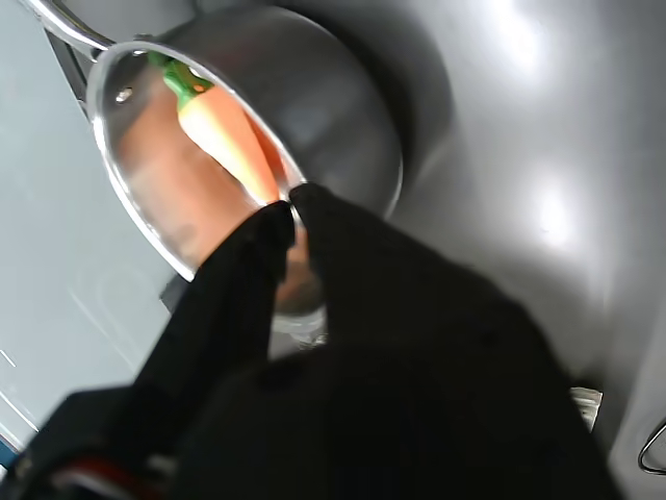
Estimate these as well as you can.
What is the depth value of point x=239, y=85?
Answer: Looks like 6.8 inches.
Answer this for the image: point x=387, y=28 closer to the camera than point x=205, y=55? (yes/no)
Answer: no
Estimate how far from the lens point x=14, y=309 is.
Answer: Close to 16.9 inches.
